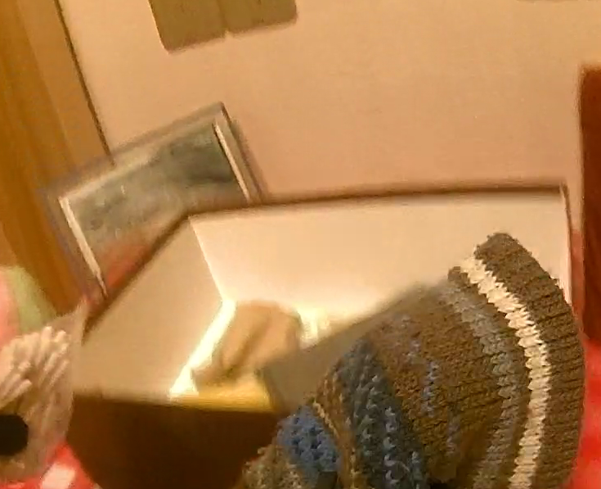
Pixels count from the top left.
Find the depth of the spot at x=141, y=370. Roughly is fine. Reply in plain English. I'd estimate 0.49m.
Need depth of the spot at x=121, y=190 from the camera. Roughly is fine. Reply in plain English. Its depth is about 0.62m.
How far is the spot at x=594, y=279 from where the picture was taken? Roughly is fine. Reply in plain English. About 0.40m.
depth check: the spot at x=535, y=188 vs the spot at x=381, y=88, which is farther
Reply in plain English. The farther one is the spot at x=381, y=88.
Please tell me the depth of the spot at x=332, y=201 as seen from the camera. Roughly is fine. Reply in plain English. About 0.51m.
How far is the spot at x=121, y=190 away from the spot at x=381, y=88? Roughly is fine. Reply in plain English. Estimated: 0.28m.
